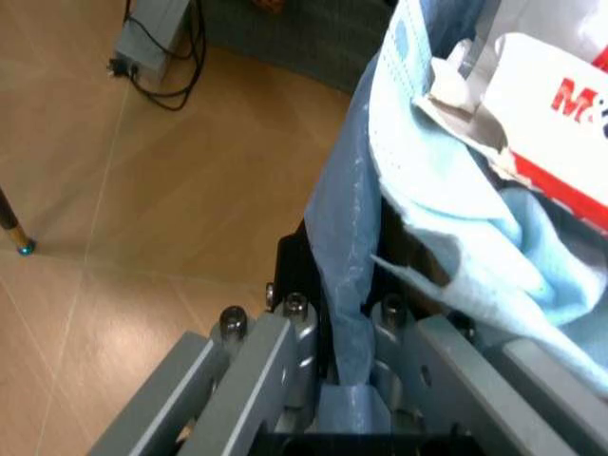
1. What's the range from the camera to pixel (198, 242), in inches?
About 33.5 in.
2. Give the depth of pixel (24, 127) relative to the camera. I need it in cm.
Approximately 80.0 cm.
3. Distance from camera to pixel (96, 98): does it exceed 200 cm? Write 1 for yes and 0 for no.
0
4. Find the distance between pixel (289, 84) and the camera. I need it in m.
1.081 m, roughly.
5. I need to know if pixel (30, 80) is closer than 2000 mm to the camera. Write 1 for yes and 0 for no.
1
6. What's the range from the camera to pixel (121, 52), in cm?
I'd estimate 88.4 cm.
